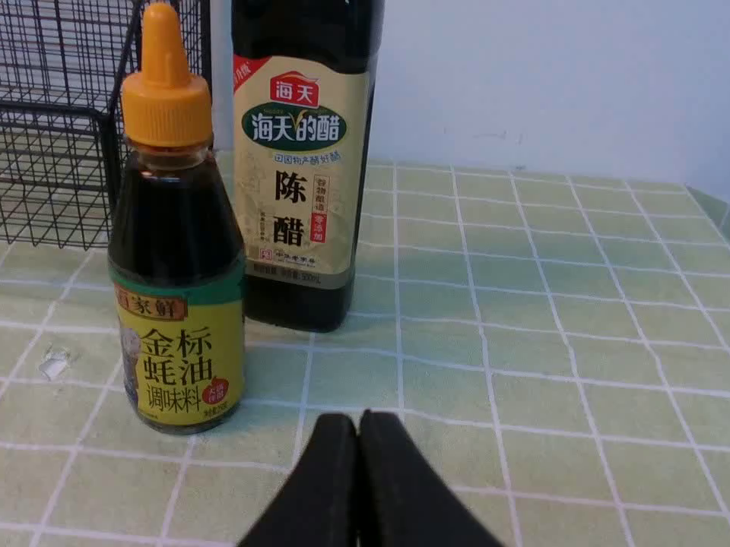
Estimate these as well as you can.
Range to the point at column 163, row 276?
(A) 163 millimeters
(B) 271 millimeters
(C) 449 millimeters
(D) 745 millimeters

B

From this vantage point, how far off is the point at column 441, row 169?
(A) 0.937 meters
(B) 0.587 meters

B

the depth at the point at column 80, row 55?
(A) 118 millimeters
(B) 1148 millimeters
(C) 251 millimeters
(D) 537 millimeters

D

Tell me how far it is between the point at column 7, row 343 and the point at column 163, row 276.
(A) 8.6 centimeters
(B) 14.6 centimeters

B

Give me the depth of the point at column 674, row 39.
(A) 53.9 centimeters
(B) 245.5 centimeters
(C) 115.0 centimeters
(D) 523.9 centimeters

A

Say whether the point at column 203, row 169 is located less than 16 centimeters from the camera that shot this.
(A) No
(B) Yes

A

